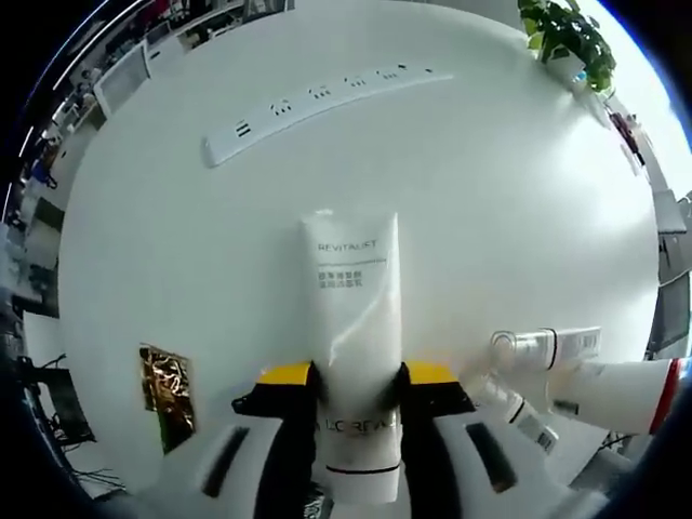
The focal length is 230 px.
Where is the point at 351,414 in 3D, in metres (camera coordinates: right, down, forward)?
(0.001, 0.073, 0.089)

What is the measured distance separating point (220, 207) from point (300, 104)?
124 mm

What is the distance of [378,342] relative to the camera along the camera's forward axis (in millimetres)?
99

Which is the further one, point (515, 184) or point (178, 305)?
point (515, 184)

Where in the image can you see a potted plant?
(564, 32)

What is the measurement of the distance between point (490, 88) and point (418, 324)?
317 mm

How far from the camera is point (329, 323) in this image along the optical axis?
4.00 inches

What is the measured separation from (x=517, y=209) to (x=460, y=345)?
4.75 inches

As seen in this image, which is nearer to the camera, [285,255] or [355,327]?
[355,327]

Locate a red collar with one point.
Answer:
(665, 398)

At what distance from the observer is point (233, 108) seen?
0.185m

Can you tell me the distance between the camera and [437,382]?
0.080m

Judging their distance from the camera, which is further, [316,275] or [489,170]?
[489,170]

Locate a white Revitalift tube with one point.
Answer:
(354, 314)

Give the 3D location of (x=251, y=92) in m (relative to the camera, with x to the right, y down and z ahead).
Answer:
(-0.114, -0.192, 0.192)

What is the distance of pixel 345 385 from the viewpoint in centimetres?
9.5

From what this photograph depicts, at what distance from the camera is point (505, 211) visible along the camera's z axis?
0.148 metres

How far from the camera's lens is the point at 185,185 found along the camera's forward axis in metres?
0.160

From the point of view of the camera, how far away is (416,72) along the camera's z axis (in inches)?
7.77

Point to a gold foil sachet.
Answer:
[163,389]

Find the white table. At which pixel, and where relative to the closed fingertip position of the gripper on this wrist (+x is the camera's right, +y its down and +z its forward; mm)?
(216,238), offset (-94, -66, 21)

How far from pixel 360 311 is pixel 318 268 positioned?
0.028 m

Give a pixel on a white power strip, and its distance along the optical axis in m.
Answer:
(324,95), 0.183 m
